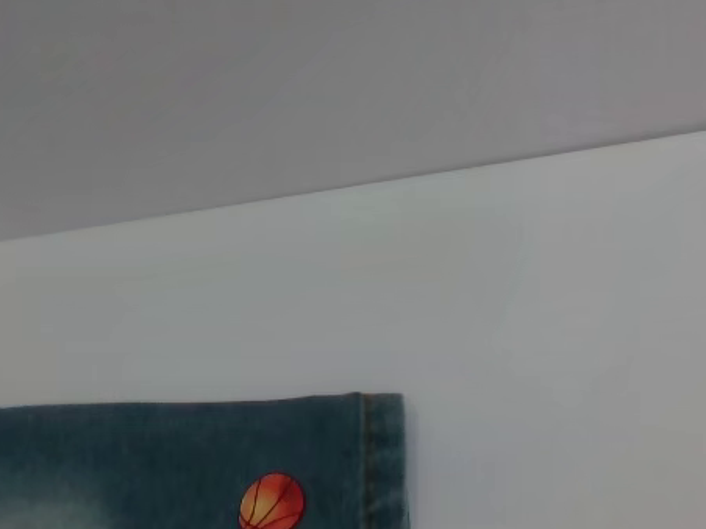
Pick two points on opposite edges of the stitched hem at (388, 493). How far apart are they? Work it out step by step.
Real size ≈ 1.7 cm
Edges: (363, 493), (405, 493)
Size in pixels = 405 - 363 = 42 px
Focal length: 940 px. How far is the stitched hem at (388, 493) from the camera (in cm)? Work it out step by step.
Depth = focal length * real size / size in pixels = 940 * 1.7 / 42 = 38.0 cm
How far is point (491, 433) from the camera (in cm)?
38.5
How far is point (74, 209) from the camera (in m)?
0.552
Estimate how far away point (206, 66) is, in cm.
46.4
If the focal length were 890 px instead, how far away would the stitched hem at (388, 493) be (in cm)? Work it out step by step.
Depth = focal length * real size / size in pixels = 890 * 1.7 / 42 = 36.0 cm
